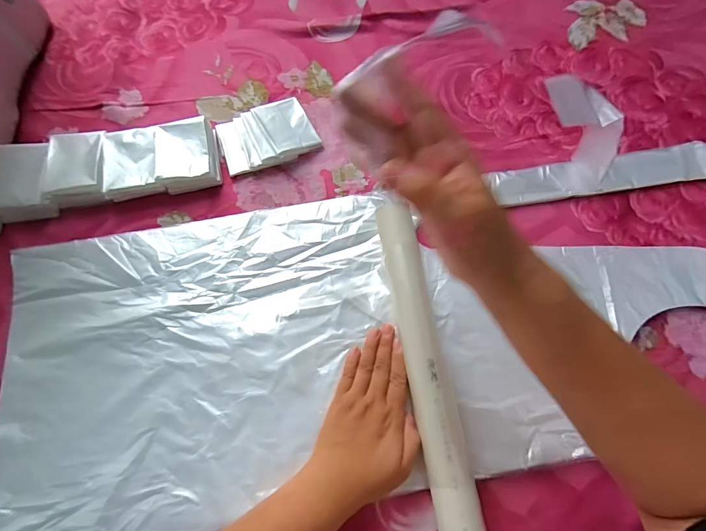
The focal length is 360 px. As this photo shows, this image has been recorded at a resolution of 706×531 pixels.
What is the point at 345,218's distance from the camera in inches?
16.82

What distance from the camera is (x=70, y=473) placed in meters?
0.347

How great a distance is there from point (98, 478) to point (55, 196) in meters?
0.314

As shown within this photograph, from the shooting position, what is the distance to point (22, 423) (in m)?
0.367

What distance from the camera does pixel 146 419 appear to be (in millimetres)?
364

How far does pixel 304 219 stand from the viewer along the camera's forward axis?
42.8cm

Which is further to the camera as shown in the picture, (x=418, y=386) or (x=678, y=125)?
(x=678, y=125)

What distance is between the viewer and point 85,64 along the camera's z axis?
51.6cm

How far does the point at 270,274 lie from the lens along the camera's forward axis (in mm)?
408

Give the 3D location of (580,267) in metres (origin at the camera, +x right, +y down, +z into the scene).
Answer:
(0.252, 0.002, 0.402)

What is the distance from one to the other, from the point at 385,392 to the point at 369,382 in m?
0.017

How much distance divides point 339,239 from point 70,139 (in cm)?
35.4

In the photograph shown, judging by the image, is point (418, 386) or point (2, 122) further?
point (2, 122)

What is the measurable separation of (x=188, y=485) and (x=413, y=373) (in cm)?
23.4

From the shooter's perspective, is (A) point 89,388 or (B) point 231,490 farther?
(A) point 89,388

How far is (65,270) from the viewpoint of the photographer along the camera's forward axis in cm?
41.1

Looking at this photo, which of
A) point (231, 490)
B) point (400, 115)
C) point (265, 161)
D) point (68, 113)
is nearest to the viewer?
point (400, 115)

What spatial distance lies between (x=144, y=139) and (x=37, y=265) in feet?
0.618

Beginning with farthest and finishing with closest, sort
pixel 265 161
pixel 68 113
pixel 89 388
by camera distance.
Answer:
pixel 68 113
pixel 265 161
pixel 89 388

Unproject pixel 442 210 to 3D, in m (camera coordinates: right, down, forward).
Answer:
(0.046, -0.028, 0.187)

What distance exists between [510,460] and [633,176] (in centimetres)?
35.5

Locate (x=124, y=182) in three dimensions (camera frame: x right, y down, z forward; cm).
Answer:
(-27.0, -9.8, 43.0)

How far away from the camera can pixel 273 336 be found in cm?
37.7
